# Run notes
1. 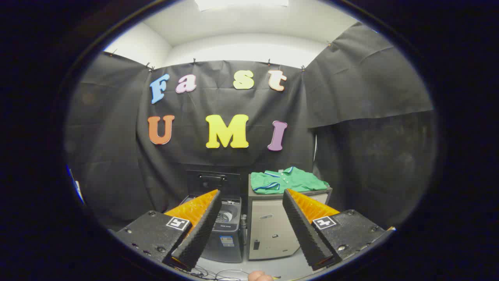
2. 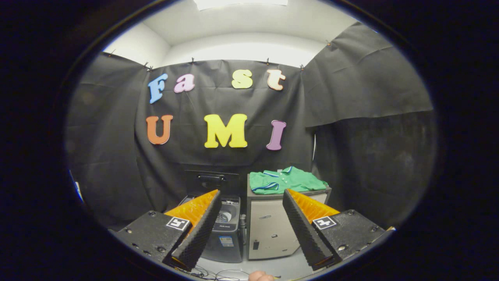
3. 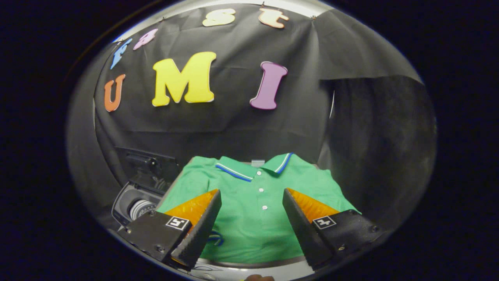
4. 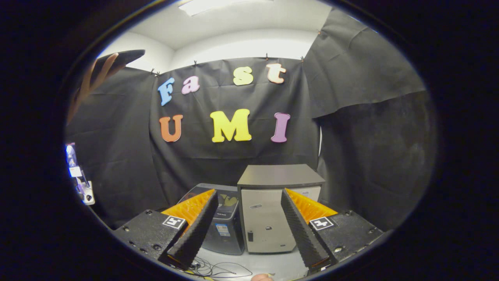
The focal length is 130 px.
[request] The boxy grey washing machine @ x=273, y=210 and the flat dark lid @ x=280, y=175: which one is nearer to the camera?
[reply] boxy grey washing machine
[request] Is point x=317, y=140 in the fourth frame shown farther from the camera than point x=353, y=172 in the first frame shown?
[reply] yes
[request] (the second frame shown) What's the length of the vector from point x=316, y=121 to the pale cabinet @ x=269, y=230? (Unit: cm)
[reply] 95.7
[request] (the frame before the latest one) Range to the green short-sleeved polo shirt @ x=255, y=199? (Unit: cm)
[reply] 19.6
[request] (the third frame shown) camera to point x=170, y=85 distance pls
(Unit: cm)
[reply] 47.4
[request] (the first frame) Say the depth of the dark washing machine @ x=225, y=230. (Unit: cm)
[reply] 44.9
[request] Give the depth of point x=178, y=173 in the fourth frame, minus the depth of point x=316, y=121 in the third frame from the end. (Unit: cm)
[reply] 18.0
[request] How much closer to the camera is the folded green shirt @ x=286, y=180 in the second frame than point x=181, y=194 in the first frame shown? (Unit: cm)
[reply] 39.1
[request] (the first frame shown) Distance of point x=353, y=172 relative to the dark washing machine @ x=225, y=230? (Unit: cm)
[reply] 83.8
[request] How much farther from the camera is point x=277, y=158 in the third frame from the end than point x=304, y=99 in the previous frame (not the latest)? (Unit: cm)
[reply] 52.5
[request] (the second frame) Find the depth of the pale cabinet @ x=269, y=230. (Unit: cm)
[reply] 43.9
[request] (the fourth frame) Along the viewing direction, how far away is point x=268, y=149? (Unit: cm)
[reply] 109.1
